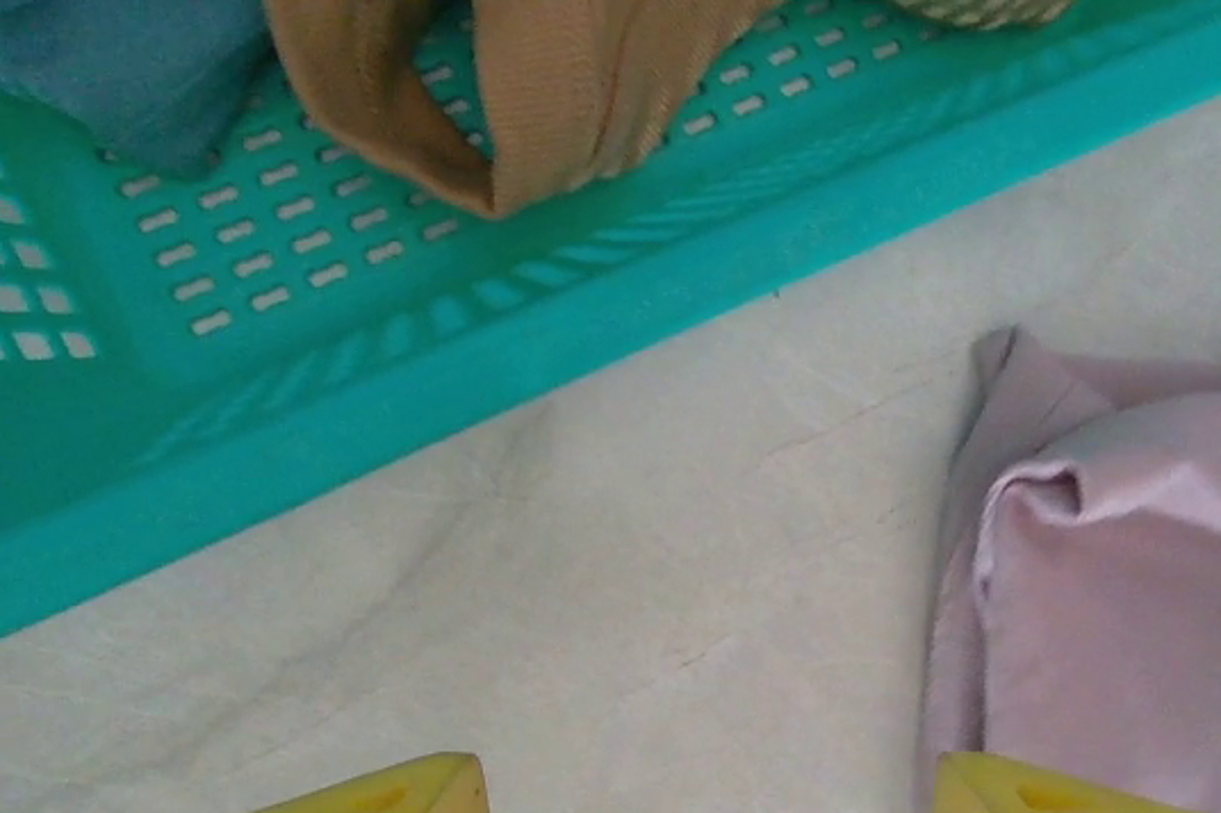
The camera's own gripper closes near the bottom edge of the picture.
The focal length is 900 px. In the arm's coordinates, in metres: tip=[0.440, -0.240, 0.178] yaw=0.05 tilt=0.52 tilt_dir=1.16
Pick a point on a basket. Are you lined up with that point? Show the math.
Basket: pixel (217, 347)
Where the gripper would land: (566, 595)
Gap right in the picture: about -0.085 m
Gap up in the picture: about 0.065 m
Picture right, in the arm's axes = (cos(yaw), sin(yaw)) = (cos(0.05), sin(0.05)) = (0.999, 0.050)
Picture up, in the arm's axes = (-sin(yaw), cos(yaw)) = (-0.050, 0.999)
Move = gap right * picture right + gap up * picture up = -0.085 * (0.999, 0.050) + 0.065 * (-0.050, 0.999) = (-0.088, 0.061) m
New position = tip + move = (0.440, -0.240) + (-0.088, 0.061) = (0.352, -0.179) m
Distance to move = sqrt((-0.088)^2 + 0.061^2) = 0.107 m
Lined up (within 0.02 m)? 0.107 >= 0.02, so no
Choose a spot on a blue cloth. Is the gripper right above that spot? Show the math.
Blue cloth: pixel (126, 17)
Where the gripper would land: (566, 595)
Gap right in the picture: about -0.092 m
Gap up in the picture: about 0.128 m
Picture right, in the arm's axes = (cos(yaw), sin(yaw)) = (cos(0.05), sin(0.05)) = (0.999, 0.050)
Picture up, in the arm's axes = (-sin(yaw), cos(yaw)) = (-0.050, 0.999)
Move = gap right * picture right + gap up * picture up = -0.092 * (0.999, 0.050) + 0.128 * (-0.050, 0.999) = (-0.098, 0.123) m
New position = tip + move = (0.440, -0.240) + (-0.098, 0.123) = (0.342, -0.117) m
Distance to move = sqrt((-0.098)^2 + 0.123^2) = 0.157 m
Lined up (within 0.02 m)? 0.157 >= 0.02, so no
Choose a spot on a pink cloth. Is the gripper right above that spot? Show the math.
Pink cloth: pixel (1178, 540)
Where the gripper would land: (566, 595)
Gap right in the picture: about 0.194 m
Gap up in the picture: about 0.009 m
Picture right, in the arm's axes = (cos(yaw), sin(yaw)) = (cos(0.05), sin(0.05)) = (0.999, 0.050)
Picture up, in the arm's axes = (-sin(yaw), cos(yaw)) = (-0.050, 0.999)
Move = gap right * picture right + gap up * picture up = 0.194 * (0.999, 0.050) + 0.009 * (-0.050, 0.999) = (0.193, 0.019) m
New position = tip + move = (0.440, -0.240) + (0.193, 0.019) = (0.633, -0.221) m
Distance to move = sqrt(0.193^2 + 0.019^2) = 0.194 m
Lined up (within 0.02 m)? 0.194 >= 0.02, so no
